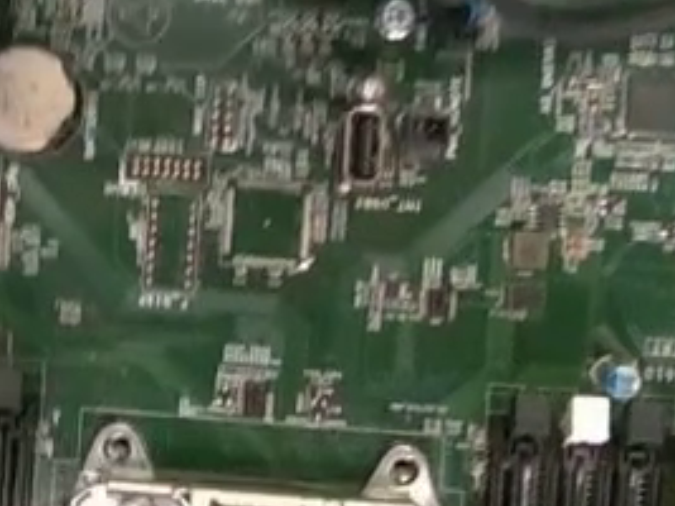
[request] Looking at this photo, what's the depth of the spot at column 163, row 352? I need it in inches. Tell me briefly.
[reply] That's 7.7 inches.
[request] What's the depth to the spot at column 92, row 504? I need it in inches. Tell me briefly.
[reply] About 7.5 inches from the camera.
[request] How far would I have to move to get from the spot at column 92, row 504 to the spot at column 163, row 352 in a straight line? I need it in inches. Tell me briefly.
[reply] Around 1.3 inches.
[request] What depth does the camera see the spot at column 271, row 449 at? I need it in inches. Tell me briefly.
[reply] Somewhere near 7.7 inches.
